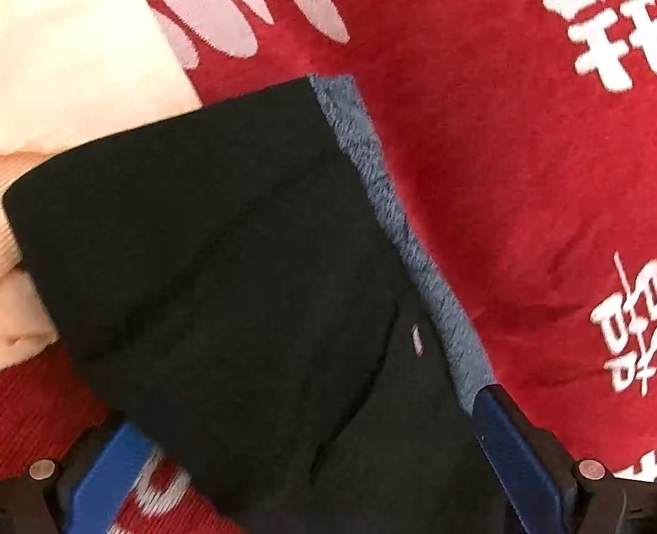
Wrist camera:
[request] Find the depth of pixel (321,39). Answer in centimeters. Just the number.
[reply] 23.2
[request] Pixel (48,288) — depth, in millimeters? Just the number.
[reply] 78
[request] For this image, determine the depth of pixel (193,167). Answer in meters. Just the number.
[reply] 0.110
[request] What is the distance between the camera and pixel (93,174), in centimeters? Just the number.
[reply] 8.6
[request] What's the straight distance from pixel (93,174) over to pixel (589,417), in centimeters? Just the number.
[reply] 49.2
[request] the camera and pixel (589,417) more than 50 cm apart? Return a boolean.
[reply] false
